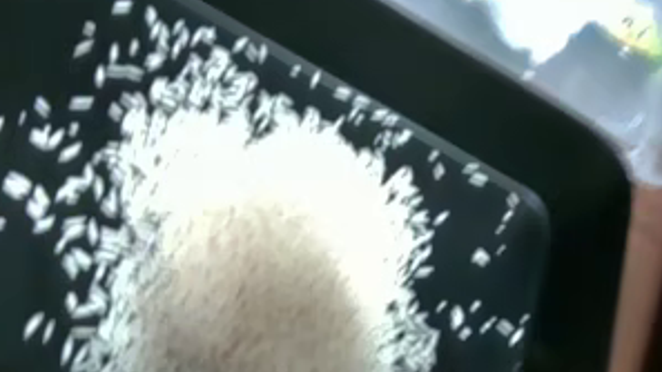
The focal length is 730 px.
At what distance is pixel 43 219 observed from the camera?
0.736 feet

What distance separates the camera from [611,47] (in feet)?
1.037

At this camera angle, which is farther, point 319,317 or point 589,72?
point 589,72

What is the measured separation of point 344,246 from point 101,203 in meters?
0.081

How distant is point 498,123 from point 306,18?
0.086 meters

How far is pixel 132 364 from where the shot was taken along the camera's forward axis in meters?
0.210

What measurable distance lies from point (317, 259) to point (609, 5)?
167mm

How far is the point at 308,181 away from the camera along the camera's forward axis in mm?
264

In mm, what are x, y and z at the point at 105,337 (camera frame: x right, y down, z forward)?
(-64, 44, 212)

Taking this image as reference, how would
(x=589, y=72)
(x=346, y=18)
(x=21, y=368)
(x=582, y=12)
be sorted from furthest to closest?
(x=589, y=72) > (x=582, y=12) > (x=346, y=18) > (x=21, y=368)

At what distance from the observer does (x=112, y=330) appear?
0.213 meters

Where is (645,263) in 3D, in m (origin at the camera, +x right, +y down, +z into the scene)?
(0.137, 0.034, 0.304)

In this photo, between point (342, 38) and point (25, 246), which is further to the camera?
point (342, 38)

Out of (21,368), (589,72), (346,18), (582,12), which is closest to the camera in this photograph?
(21,368)

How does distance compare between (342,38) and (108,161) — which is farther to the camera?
(342,38)

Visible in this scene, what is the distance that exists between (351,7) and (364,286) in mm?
105

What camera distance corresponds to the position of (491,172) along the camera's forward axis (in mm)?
300

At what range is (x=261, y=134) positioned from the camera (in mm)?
269

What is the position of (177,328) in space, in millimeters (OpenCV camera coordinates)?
(-46, 43, 218)

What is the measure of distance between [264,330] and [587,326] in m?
0.110

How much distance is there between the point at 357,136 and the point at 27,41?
121 mm

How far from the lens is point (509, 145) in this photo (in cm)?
29.2

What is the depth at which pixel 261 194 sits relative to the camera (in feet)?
0.834
